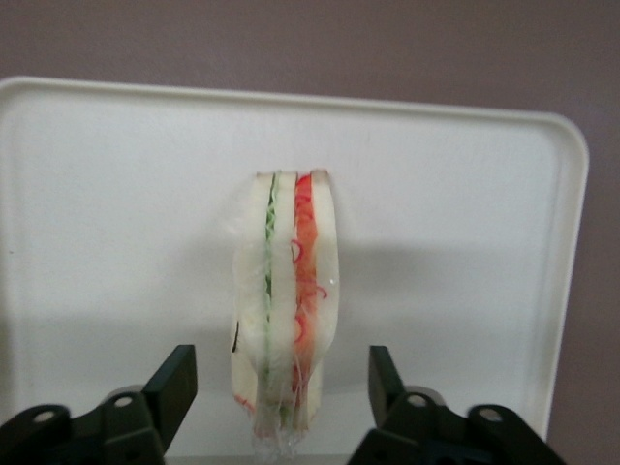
The distance between the lens and the surface at <272, 183> is 22.3 cm.
Relative to the camera, the surface at <394, 242> sits at a depth of 25.5 cm.
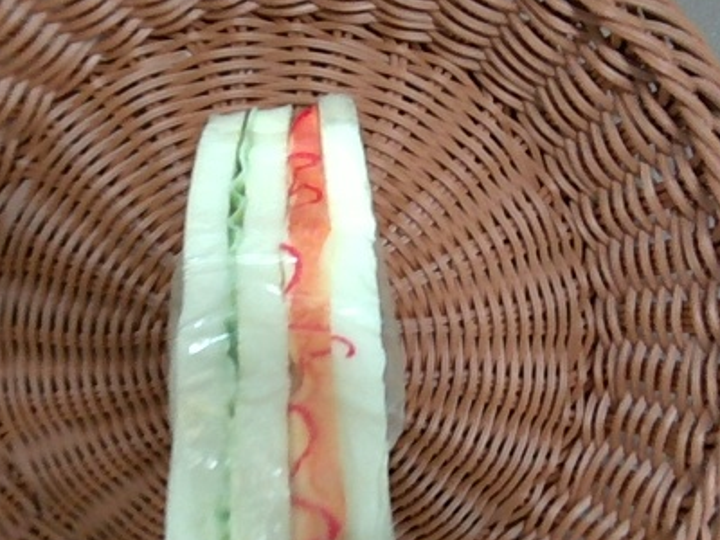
The distance between the lens and the surface at <594, 483> is 24.4 cm.
Relative to the camera, the surface at <0, 380> sits at a depth of 23.6 cm.
